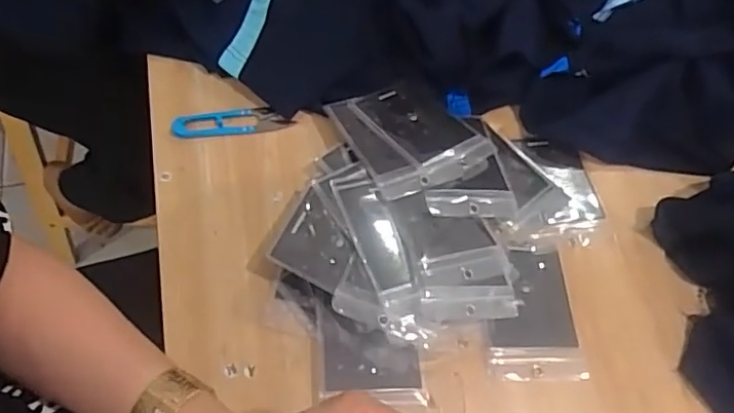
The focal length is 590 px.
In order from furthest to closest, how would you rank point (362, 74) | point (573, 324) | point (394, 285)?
point (362, 74)
point (573, 324)
point (394, 285)

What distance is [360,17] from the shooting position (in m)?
0.604

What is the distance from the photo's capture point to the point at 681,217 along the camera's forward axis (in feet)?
1.842

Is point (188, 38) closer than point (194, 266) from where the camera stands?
No

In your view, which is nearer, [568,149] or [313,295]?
[313,295]

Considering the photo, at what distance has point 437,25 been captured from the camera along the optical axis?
568mm

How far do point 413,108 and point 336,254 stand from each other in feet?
0.592

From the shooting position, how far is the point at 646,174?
621 mm

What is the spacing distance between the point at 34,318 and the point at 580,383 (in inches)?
16.70

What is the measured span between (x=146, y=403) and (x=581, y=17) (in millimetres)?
518

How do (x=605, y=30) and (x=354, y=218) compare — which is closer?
(x=354, y=218)

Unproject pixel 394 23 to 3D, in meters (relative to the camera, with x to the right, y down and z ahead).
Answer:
(0.027, -0.183, 0.587)

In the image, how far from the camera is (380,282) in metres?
0.488

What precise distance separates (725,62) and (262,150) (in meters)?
0.467

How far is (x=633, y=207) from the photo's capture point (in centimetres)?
60.5

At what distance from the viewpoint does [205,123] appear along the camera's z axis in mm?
579

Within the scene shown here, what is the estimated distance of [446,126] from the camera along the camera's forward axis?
58.6cm

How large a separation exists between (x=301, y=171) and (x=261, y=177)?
39 mm

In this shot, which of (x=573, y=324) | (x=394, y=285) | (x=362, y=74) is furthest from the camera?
(x=362, y=74)

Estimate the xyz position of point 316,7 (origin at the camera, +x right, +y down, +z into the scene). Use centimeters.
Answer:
(-5.2, -20.5, 60.2)

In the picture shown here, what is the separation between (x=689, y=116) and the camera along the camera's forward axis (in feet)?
1.998

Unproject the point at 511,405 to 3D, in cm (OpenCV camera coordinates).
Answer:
(12.0, 16.5, 50.8)

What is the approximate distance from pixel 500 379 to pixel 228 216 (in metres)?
0.279
